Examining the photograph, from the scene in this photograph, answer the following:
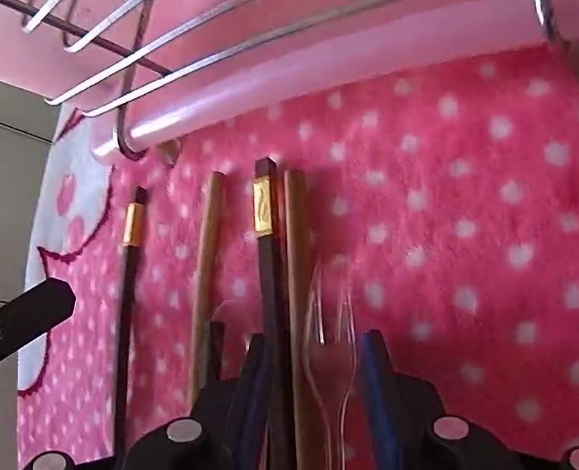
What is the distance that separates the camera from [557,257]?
0.102 m

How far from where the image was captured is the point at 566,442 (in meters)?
0.089

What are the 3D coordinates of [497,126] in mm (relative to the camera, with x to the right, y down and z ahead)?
(61, -32, 120)

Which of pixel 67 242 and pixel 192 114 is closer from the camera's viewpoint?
pixel 192 114

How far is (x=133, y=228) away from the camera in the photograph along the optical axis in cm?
21.8

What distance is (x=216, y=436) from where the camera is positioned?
0.081 meters

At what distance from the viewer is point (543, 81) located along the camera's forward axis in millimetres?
113

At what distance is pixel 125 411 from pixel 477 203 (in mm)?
185

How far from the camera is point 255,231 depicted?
16.1cm

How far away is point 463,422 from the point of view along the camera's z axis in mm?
76

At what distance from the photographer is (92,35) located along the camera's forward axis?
0.423 ft

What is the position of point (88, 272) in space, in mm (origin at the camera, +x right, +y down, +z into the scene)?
(-122, 23, 253)

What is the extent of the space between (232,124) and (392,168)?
8.4 centimetres

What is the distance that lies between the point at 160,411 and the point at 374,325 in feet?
0.371

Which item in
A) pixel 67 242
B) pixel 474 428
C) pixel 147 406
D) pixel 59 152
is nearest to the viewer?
pixel 474 428

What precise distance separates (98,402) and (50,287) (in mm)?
83

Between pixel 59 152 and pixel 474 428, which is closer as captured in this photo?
pixel 474 428
